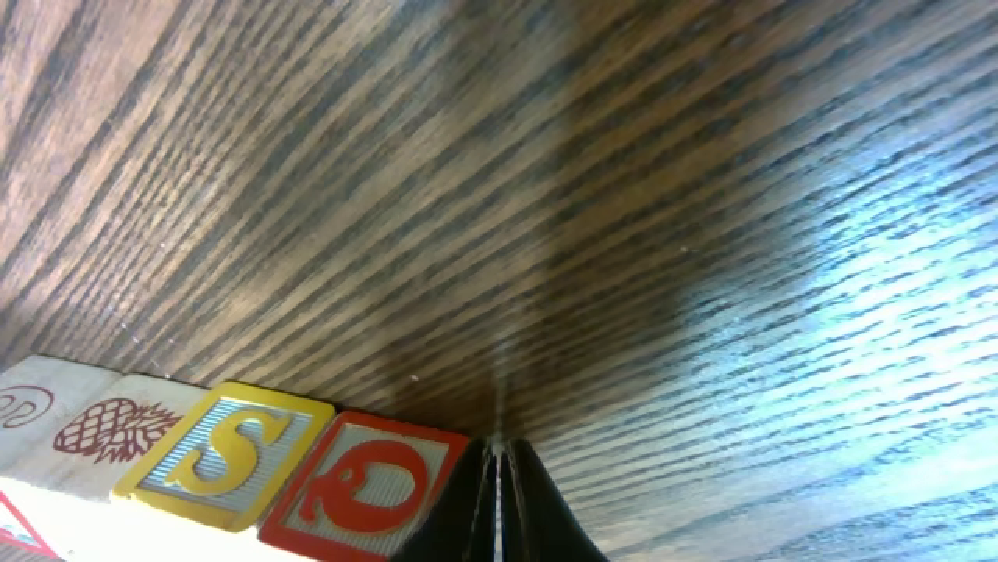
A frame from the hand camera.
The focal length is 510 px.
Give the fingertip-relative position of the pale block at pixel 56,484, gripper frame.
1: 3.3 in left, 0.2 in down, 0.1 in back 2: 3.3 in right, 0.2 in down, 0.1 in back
1
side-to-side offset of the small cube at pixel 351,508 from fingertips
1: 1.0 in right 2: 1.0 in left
2
